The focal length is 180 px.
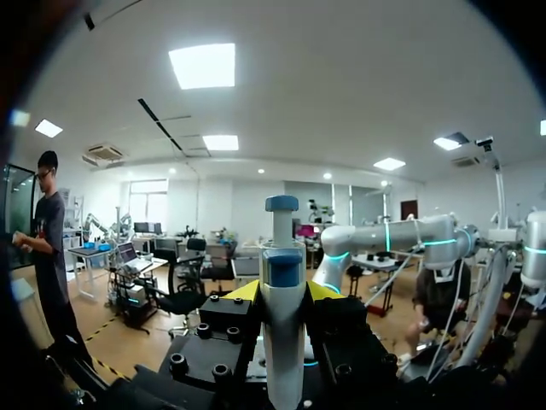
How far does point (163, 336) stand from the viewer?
132.5 centimetres

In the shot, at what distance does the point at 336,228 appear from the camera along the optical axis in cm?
62.8

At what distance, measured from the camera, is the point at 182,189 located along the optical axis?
189.22 inches

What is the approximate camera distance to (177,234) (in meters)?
3.963

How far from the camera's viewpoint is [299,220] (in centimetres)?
556.4

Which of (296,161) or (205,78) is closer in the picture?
(205,78)

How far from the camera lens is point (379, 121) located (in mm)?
2082

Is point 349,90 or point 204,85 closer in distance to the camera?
point 204,85

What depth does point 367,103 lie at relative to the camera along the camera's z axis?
1.726m

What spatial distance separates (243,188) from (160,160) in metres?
2.538

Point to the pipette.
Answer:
(283,342)

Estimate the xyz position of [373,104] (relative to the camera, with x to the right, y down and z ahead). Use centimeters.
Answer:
(111.7, -133.6, 171.6)

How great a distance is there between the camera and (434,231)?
0.420 m

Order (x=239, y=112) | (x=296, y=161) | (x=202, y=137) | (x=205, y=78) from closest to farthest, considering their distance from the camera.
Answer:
(x=205, y=78) → (x=239, y=112) → (x=202, y=137) → (x=296, y=161)

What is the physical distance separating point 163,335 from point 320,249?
4.276 m

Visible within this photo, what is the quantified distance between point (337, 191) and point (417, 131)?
389.7cm

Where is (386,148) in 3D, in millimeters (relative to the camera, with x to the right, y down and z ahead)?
(2024, -1267, 2911)

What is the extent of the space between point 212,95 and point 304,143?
1898mm
